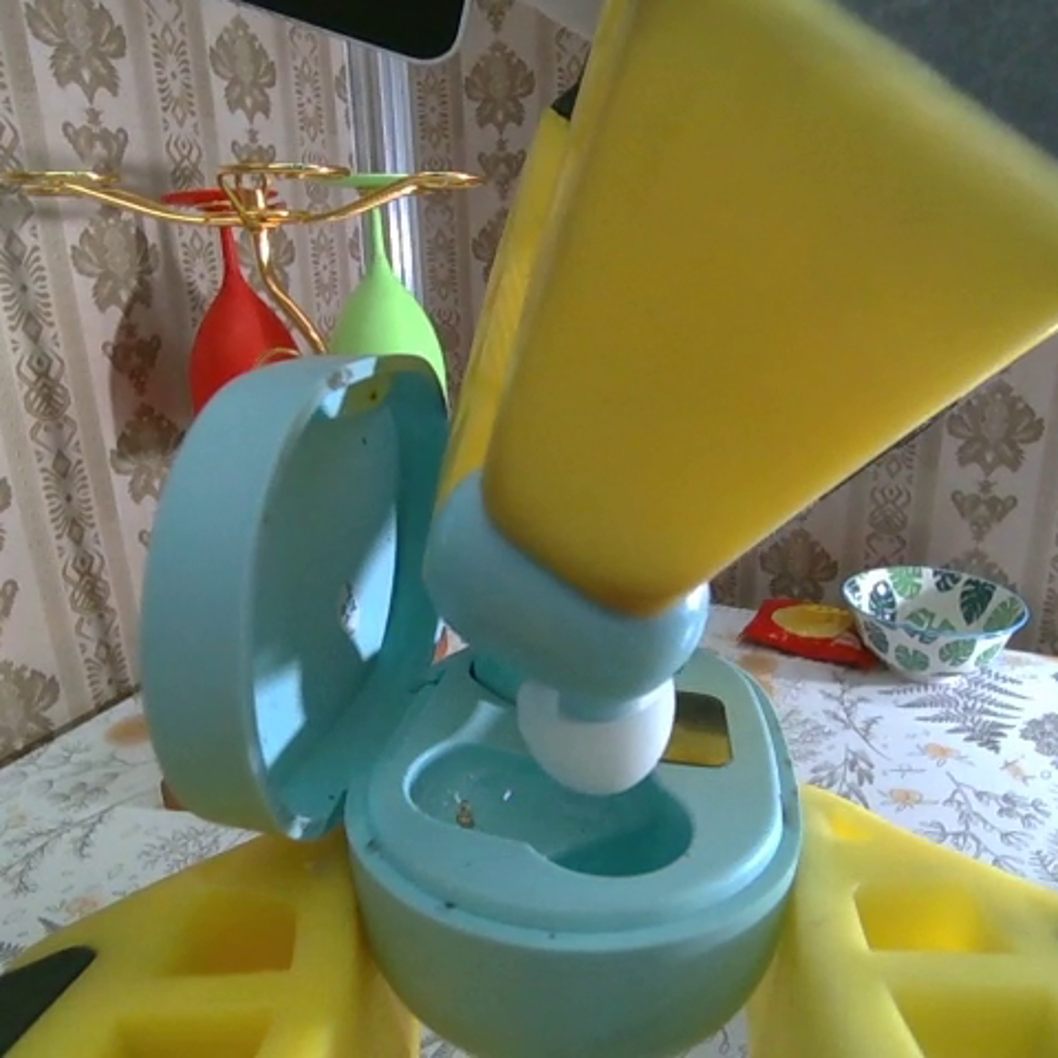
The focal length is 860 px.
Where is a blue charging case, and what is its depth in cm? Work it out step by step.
Position in the image: (545, 920)
Edge pixels: (177, 461), (740, 1005)
Size in pixels = √((740 - 177)² + (1005 - 461)²) = 783 px
Actual size ≈ 5.9 cm
Distance = focal length · actual size / size in pixels = 860 · 5.9 / 783 = 6.5 cm
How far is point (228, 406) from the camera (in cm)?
6.3
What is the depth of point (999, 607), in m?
0.616
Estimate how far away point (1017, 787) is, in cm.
48.8
